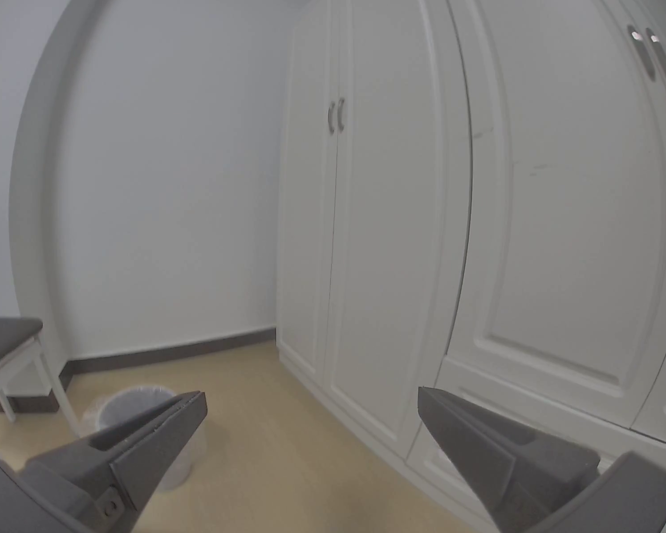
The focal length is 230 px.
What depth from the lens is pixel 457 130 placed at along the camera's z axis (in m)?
0.393

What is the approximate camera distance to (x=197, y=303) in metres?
1.015

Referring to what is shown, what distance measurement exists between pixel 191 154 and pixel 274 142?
44.8cm

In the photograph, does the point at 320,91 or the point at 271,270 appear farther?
the point at 271,270

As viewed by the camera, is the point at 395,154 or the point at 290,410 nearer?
the point at 395,154

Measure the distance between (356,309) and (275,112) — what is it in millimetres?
1136

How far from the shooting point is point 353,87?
1.957ft

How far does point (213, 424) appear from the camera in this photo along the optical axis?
641 mm

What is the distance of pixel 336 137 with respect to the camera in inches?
26.56

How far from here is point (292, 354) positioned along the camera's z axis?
38.32 inches

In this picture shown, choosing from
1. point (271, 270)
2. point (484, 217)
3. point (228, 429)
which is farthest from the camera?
point (271, 270)

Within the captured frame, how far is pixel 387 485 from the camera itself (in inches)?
19.62

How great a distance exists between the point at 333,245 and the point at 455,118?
0.471 meters

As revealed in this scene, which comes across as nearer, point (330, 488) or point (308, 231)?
point (330, 488)

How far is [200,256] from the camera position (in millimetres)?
997

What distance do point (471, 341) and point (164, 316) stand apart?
47.15 inches

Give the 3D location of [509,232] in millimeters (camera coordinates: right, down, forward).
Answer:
(303, -61, 344)

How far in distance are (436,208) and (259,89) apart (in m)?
1.172

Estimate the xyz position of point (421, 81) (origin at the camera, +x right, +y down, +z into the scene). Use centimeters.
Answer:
(21.0, -42.1, 43.1)

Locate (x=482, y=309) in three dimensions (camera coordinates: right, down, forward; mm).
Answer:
(280, 77, 388)

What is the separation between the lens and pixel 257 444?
60.2 centimetres

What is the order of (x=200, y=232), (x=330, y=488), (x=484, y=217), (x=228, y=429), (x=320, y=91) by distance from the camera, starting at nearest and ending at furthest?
(x=484, y=217)
(x=330, y=488)
(x=228, y=429)
(x=320, y=91)
(x=200, y=232)

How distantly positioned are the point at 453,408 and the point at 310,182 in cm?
81.3
